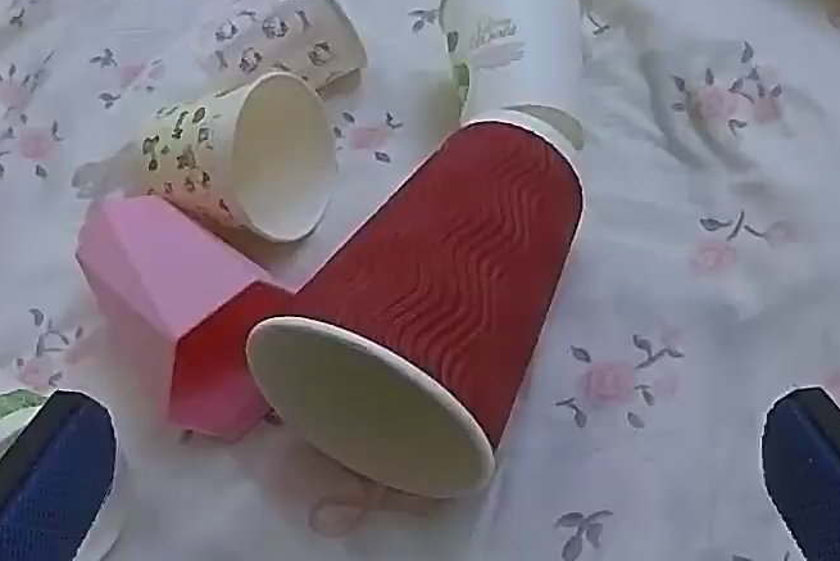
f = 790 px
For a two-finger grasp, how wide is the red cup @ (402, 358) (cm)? Something like 7.1 cm.
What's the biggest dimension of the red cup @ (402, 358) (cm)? Roughly 13.2 cm at its longest.
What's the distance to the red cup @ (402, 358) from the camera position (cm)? It's 20.6 cm away.
